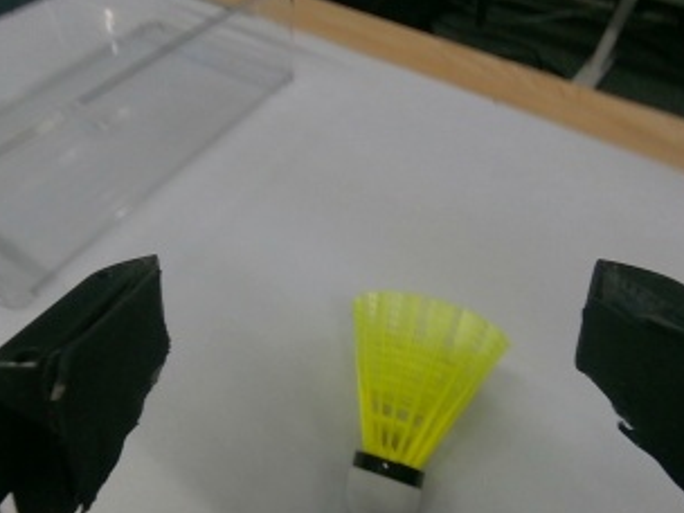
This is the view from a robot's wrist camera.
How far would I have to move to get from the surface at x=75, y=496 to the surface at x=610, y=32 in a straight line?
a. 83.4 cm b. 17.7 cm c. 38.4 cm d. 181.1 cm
d. 181.1 cm

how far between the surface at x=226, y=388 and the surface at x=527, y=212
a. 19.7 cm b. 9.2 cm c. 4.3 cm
a. 19.7 cm

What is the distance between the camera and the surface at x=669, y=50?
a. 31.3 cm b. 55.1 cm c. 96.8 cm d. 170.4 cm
d. 170.4 cm

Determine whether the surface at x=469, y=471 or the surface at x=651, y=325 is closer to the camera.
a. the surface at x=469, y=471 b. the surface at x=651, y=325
b. the surface at x=651, y=325

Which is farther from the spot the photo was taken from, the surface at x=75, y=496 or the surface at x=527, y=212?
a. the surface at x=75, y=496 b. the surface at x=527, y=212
b. the surface at x=527, y=212

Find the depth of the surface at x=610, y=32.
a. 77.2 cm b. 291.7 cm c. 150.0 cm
c. 150.0 cm

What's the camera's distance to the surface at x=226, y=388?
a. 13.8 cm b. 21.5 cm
b. 21.5 cm

